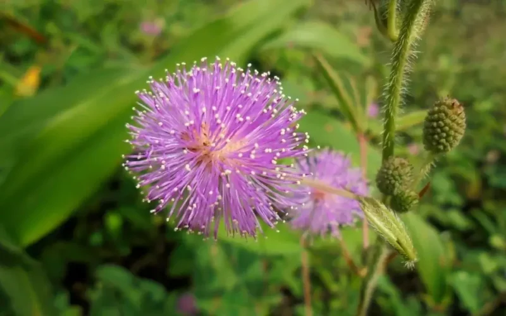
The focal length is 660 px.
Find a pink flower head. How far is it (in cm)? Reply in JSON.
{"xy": [217, 147], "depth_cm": 8.5}
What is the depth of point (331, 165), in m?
0.104
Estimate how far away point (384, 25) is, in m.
0.079
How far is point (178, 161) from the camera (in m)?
0.084
